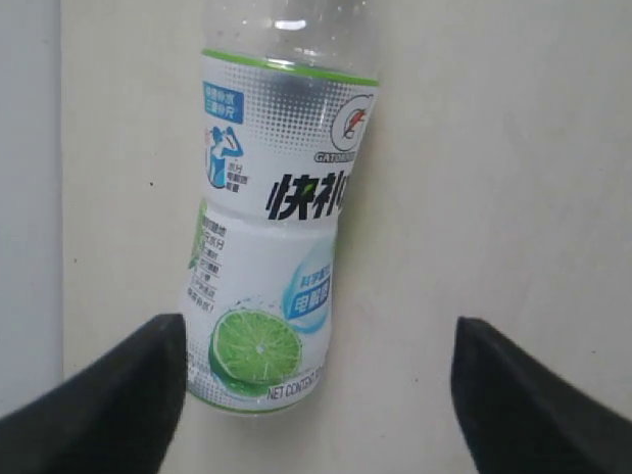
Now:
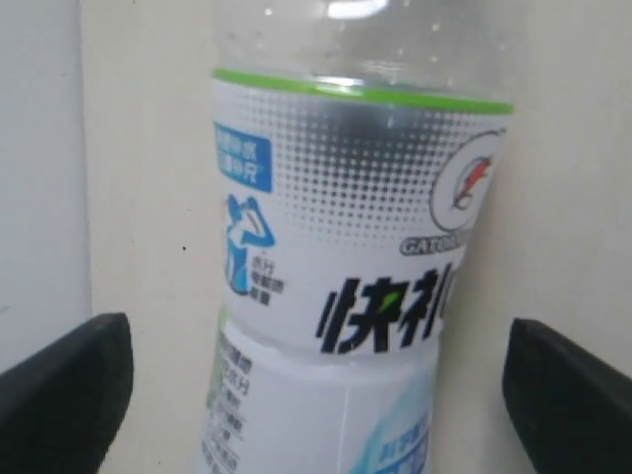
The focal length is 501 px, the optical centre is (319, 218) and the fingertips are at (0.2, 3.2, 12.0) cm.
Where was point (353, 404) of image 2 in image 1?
[286, 250]
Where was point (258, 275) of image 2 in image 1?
[232, 174]
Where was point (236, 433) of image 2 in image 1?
[214, 274]
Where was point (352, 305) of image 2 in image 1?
[287, 190]
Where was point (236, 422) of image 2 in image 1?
[214, 267]
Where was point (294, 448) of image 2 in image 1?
[251, 278]
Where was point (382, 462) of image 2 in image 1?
[302, 287]
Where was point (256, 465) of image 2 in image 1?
[227, 291]
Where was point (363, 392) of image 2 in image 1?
[292, 244]
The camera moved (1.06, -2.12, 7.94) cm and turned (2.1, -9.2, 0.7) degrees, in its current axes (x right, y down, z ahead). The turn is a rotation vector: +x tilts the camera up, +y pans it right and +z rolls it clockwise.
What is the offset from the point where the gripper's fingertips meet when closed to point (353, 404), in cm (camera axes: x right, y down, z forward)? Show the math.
In image 1: (286, 250)
Lens distortion: small
Corrected for the turn = (286, 250) rotated by (-2.1, 9.2, -0.7) degrees = (367, 269)
Disparity in y = 269 - 404 = -135 px
Pixels from centre = 269 - 218 = 51 px
Depth = (focal length * move down - pixels from centre * move ahead) / disparity = (501 * (-2.12) - 51 * 7.94) / (-135) = (-1062.12 - 404.94) / (-135) = -1467.06 / (-135) = 10.9 cm
Right of the camera = (x - centre x) * depth / focal length = (353 - 319) * 10.9 / 501 = 0.7 cm
Down from the camera = (y - centre y) * depth / focal length = (404 - 218) * 10.9 / 501 = 4.0 cm
Offset = (right, down, depth) - fingertips = (0.7, 4.0, 10.9) - (0.2, 3.2, 12.0) = (0.5, 0.8, -1.1) cm
Would closing now pinch that exact spot? yes
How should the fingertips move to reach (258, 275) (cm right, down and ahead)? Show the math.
In image 1: (232, 174)
Lens distortion: small
Corrected for the turn = (232, 174) rotated by (-2.1, 9.2, -0.7) degrees = (313, 194)
Disparity in y = 194 - 275 = -81 px
Pixels from centre = 194 - 218 = -24 px
Depth = (focal length * move down - pixels from centre * move ahead) / disparity = (501 * (-2.12) - (-24) * 7.94) / (-81) = (-1062.12 - (-190.56)) / (-81) = -871.56 / (-81) = 10.8 cm
Right of the camera = (x - centre x) * depth / focal length = (258 - 319) * 10.8 / 501 = -1.3 cm
Down from the camera = (y - centre y) * depth / focal length = (275 - 218) * 10.8 / 501 = 1.2 cm
Offset = (right, down, depth) - fingertips = (-1.3, 1.2, 10.8) - (0.2, 3.2, 12.0) = (-1.5, -2.0, -1.2) cm
Would closing now pinch that exact spot? no
